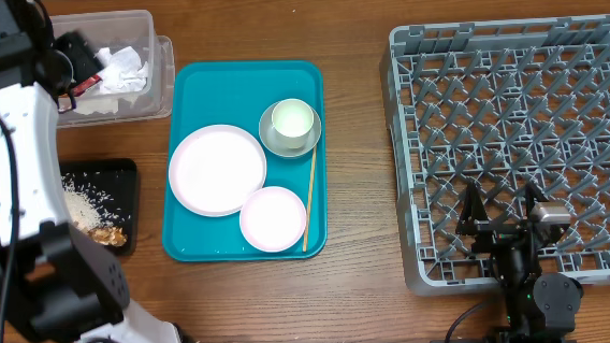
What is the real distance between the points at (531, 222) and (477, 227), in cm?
12.8
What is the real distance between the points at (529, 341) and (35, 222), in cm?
60.5
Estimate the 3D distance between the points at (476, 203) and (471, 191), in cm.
2.4
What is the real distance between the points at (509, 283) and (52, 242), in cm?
57.3
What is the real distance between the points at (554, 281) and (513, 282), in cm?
8.0
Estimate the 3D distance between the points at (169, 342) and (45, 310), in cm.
22.9
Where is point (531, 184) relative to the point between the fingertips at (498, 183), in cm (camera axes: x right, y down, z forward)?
4.8, 0.1, -0.4
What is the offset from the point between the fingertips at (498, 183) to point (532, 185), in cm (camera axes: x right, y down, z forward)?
4.8, 0.3, -0.6
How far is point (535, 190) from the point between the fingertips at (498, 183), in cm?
5.3
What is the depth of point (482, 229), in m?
0.690
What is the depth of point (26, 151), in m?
0.472
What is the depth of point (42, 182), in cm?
45.9
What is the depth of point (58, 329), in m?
0.463
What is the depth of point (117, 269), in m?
0.505
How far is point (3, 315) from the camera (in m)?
0.435
